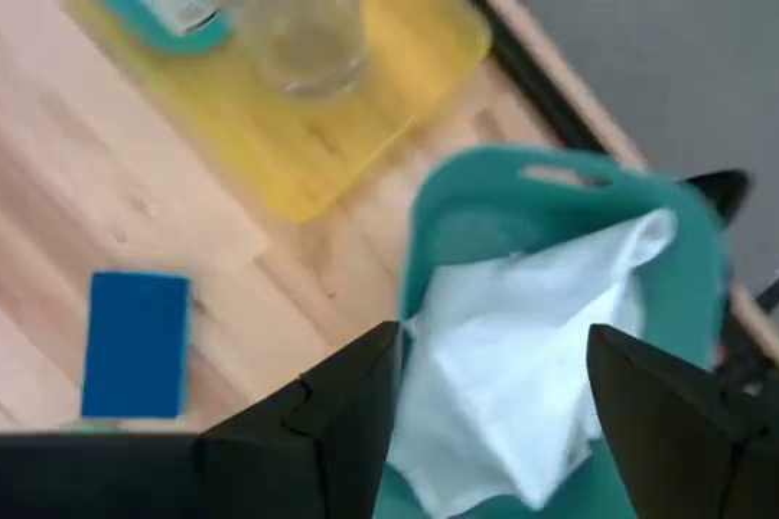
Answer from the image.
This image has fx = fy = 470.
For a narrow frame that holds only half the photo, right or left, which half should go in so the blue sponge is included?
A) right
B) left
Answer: B
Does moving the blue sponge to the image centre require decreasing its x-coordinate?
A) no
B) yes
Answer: A
